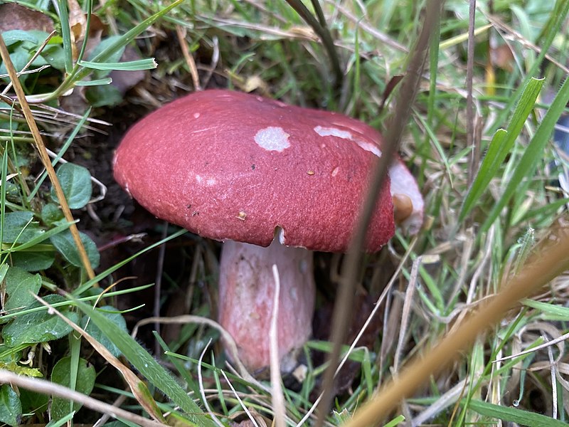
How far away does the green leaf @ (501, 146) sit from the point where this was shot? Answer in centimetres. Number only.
14.2
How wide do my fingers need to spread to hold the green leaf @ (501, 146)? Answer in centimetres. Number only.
0.5
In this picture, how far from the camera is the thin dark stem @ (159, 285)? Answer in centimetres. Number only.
17.0
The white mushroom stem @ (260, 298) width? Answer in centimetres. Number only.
2.8
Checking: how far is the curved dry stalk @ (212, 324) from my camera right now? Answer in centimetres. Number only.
15.6
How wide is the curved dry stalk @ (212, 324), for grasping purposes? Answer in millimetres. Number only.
2
